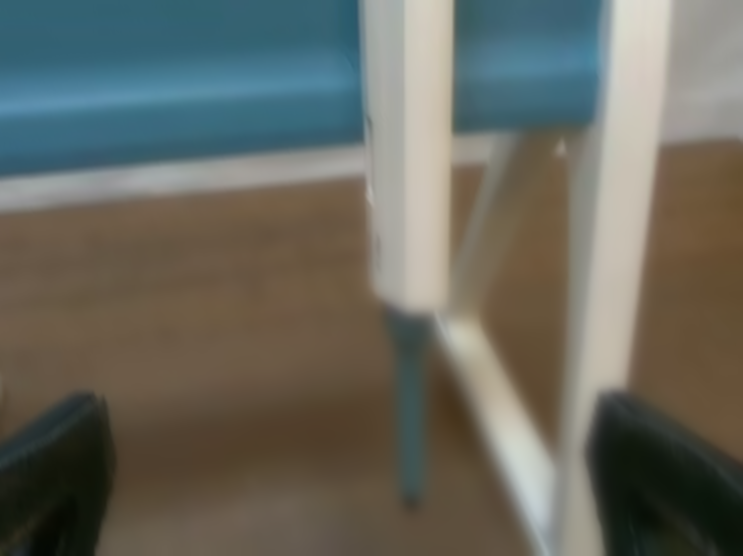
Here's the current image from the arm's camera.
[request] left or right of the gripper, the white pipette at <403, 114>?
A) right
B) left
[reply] A
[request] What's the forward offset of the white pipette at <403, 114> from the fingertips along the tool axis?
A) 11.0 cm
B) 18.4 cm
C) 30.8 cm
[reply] A
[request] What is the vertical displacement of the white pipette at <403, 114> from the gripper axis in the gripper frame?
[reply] up: 0.7 cm
